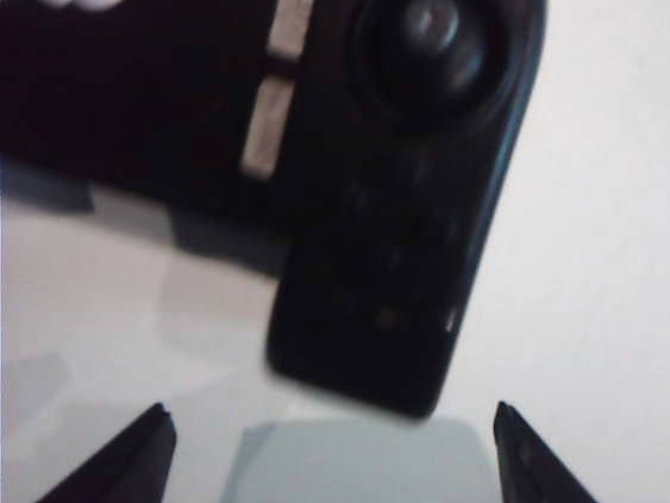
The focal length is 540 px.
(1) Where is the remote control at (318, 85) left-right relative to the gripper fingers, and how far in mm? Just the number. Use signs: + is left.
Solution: 4
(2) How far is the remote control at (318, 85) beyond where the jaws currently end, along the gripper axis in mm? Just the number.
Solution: 34
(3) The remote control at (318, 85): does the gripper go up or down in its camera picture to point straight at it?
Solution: up
